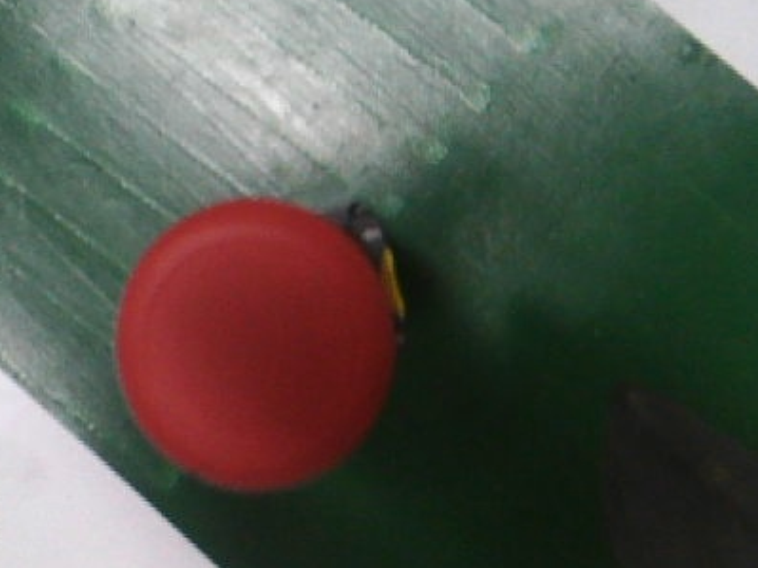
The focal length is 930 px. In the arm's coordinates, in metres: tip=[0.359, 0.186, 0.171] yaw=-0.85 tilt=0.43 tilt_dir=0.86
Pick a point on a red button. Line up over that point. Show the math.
Red button: at (255, 323)
Where the gripper would land: (304, 464)
Gap right in the image ≈ -0.006 m
Gap up in the image ≈ 0.019 m
Image right, in the arm's axes = (cos(yaw), sin(yaw)) = (cos(-0.85), sin(-0.85)) = (0.660, -0.751)
Image up, in the arm's axes = (-sin(yaw), cos(yaw)) = (0.751, 0.660)
Move = gap right * image right + gap up * image up = -0.006 * (0.660, -0.751) + 0.019 * (0.751, 0.660) = (0.010, 0.017) m
Goal = tip + move = (0.359, 0.186) + (0.010, 0.017) = (0.369, 0.203) m
Length of the move = sqrt(0.010^2 + 0.017^2) = 0.01972 m
Already lined up (within 0.02 m)? 0.01972 < 0.02, so yes
